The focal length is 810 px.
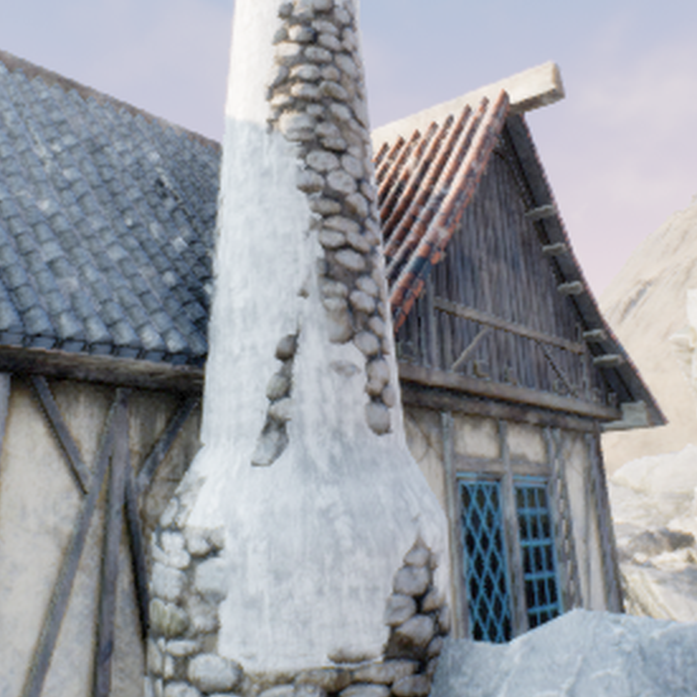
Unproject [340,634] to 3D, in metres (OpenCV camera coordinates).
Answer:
(-0.04, 1.30, 4.20)

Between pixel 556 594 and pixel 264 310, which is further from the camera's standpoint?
pixel 556 594

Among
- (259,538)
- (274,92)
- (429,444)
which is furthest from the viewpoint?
(429,444)

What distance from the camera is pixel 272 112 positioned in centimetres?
508

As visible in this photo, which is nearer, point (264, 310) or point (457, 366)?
point (264, 310)

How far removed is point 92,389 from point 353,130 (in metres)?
2.30

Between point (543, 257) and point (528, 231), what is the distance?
0.35 m

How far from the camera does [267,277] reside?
190 inches

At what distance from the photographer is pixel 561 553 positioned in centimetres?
772

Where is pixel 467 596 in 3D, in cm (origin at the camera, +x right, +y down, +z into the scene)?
(87, 175, 650)

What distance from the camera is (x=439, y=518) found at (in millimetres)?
4963

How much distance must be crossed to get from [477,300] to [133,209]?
298 centimetres

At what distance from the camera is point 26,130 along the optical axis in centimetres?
611

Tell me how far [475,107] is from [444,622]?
4960mm

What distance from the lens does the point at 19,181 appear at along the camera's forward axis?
17.6ft

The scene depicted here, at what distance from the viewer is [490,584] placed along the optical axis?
678 cm

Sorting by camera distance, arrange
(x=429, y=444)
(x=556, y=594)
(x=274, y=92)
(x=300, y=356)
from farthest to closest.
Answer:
(x=556, y=594) → (x=429, y=444) → (x=274, y=92) → (x=300, y=356)

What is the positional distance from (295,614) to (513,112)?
210 inches

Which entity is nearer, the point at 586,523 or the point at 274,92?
the point at 274,92

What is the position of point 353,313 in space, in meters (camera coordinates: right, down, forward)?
(0.03, -0.25, 4.86)

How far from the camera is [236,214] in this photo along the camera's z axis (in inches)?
198

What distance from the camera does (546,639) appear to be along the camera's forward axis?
4.49 m

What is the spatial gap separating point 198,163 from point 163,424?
3.65m
